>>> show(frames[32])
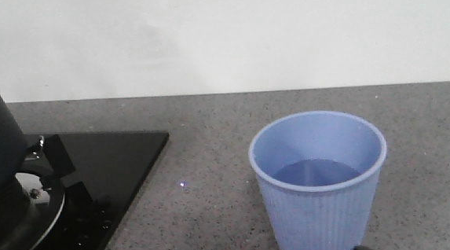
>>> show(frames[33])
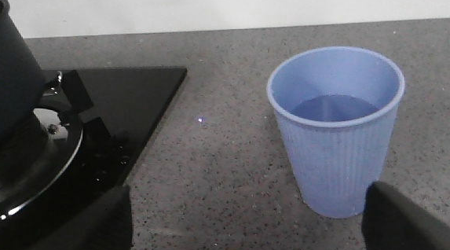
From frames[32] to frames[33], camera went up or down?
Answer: Down.
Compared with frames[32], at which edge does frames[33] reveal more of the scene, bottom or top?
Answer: Bottom.
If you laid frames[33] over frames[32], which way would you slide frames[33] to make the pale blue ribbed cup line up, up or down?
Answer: Down.
